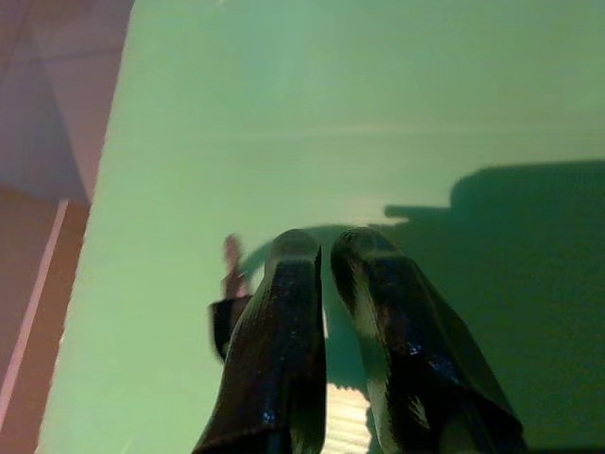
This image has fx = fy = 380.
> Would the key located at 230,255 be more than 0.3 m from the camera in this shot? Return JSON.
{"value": false}
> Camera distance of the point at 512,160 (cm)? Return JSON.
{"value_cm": 10.6}
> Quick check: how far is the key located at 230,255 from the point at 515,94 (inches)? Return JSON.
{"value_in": 3.9}
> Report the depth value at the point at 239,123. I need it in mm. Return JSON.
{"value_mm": 137}
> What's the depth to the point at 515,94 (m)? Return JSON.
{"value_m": 0.110}
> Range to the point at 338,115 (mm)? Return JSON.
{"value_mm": 125}
